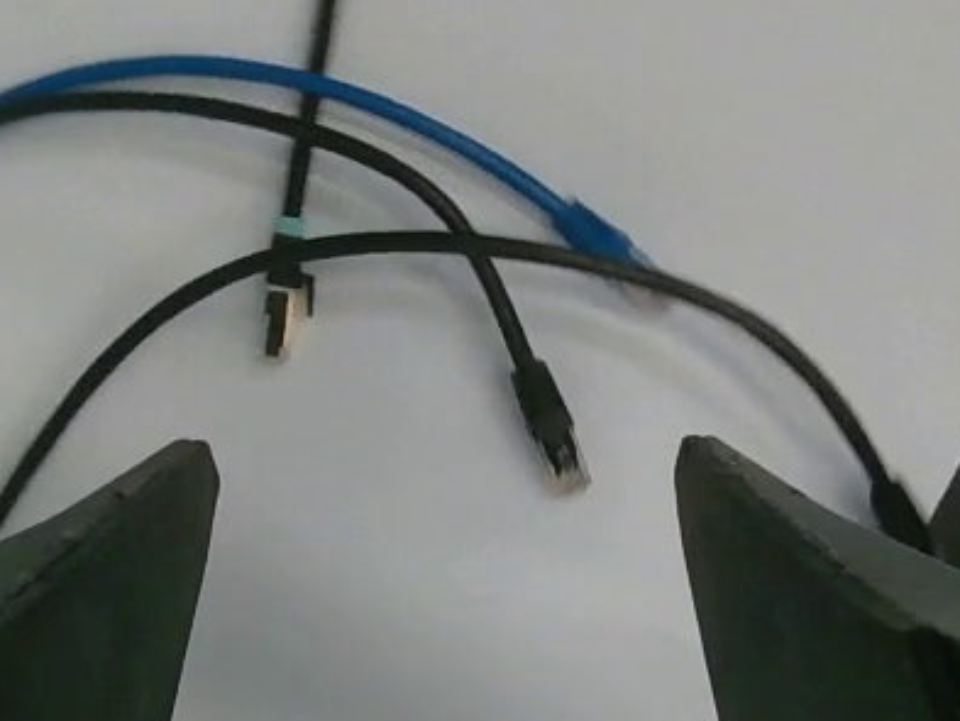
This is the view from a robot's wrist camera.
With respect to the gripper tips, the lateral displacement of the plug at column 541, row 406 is 2.8 cm to the right.
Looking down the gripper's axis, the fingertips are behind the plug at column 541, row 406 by 8.7 cm.
